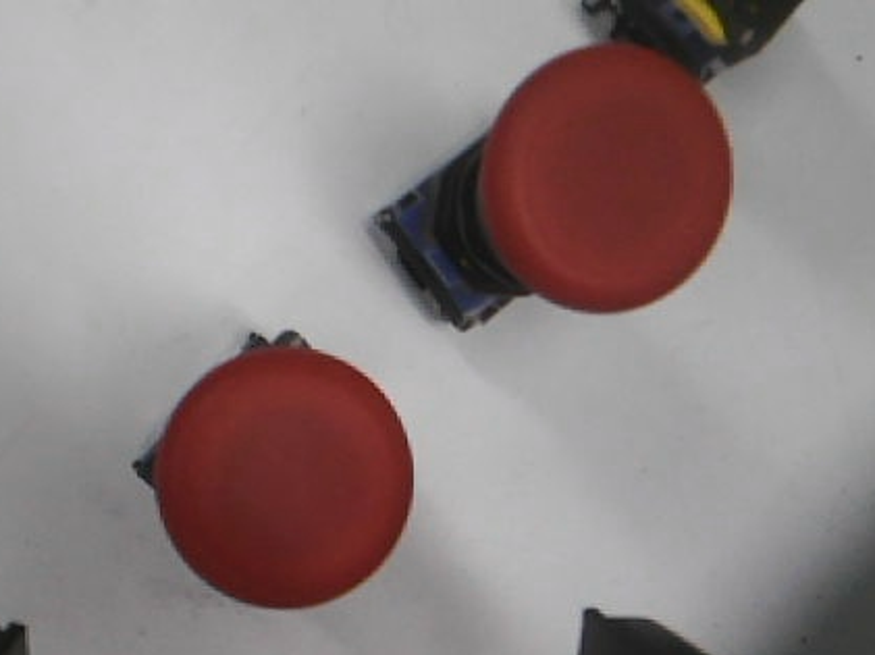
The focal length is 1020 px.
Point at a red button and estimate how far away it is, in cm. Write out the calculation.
Pixel: (285, 458)
Edge pixels: (194, 387), (375, 568)
Size in pixels = √((375 - 194)² + (568 - 387)²) = 256 px
Actual size ≈ 3.8 cm
Depth = focal length × actual size / size in pixels = 1020 × 3.8 / 256 = 15.1 cm
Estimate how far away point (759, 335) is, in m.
0.24
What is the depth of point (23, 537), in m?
0.22
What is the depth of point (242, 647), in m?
0.23
